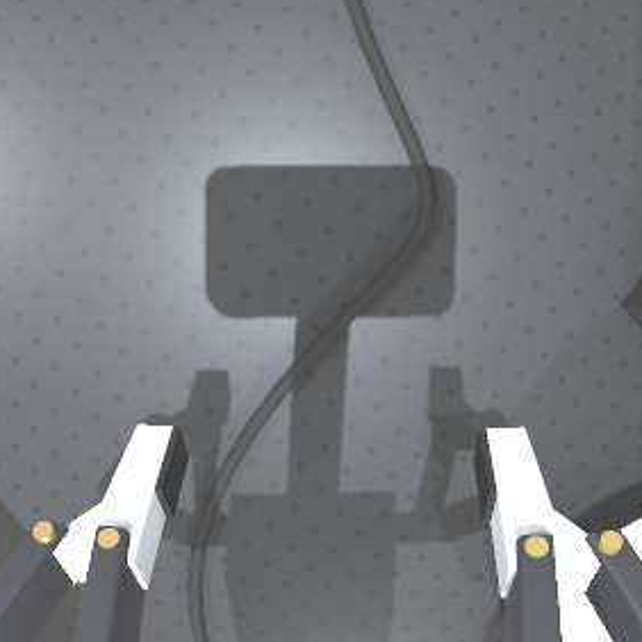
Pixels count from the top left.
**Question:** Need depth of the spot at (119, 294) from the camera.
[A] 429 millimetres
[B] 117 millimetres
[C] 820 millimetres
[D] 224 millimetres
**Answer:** D

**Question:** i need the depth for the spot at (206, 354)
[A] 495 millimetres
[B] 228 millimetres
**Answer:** B

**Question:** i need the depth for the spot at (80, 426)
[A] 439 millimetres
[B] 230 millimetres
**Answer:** B

